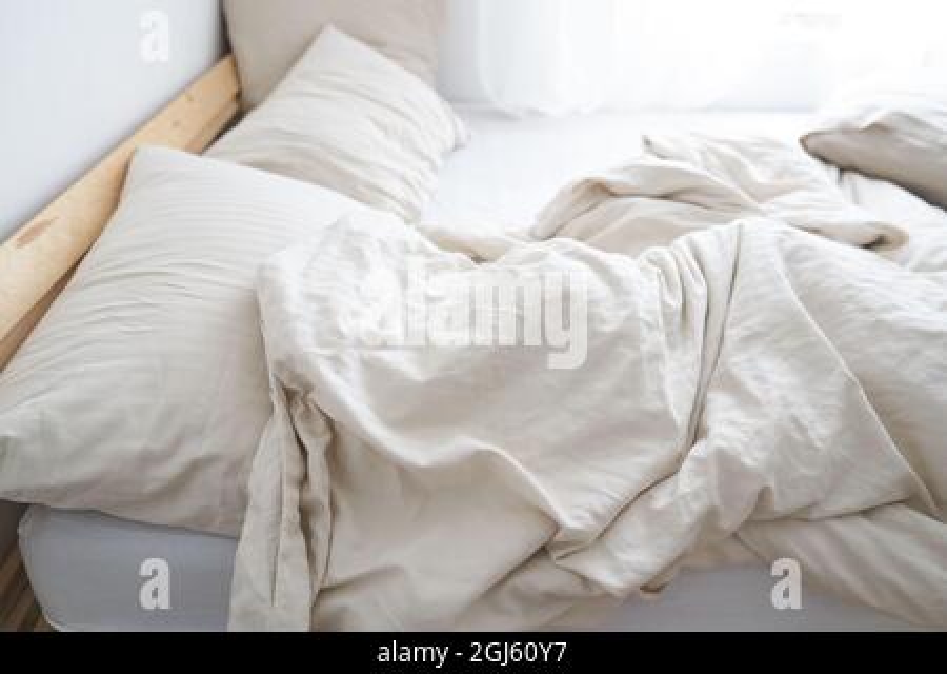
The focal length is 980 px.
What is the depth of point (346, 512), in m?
1.395
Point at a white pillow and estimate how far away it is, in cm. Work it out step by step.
Pixel: (350, 127)
Endpoints: (251, 112), (459, 144)
Span in the image = √((459 - 251)² + (144 - 112)²) = 210 px
Physical span ≈ 48.0 cm
Distance from the camera = focal length × physical span / span in the image = 980 × 48.0 / 210 = 224.0 cm
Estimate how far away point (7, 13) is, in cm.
162.6
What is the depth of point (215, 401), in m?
1.420
